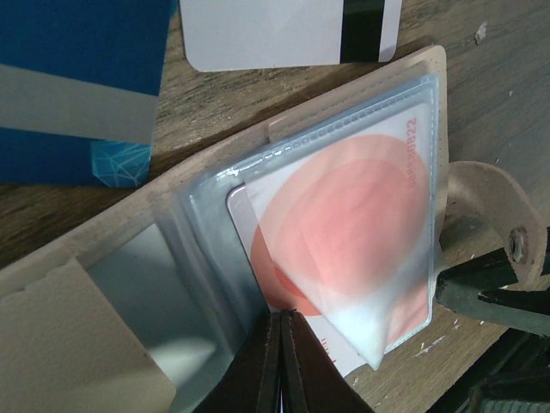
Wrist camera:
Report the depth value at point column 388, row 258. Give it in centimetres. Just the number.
9.5
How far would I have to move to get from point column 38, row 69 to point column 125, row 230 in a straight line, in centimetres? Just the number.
2.8
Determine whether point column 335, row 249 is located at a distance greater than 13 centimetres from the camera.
no
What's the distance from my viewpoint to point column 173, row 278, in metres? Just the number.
0.070
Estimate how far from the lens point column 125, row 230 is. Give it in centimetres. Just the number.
6.1
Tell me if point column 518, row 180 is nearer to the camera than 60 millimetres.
no
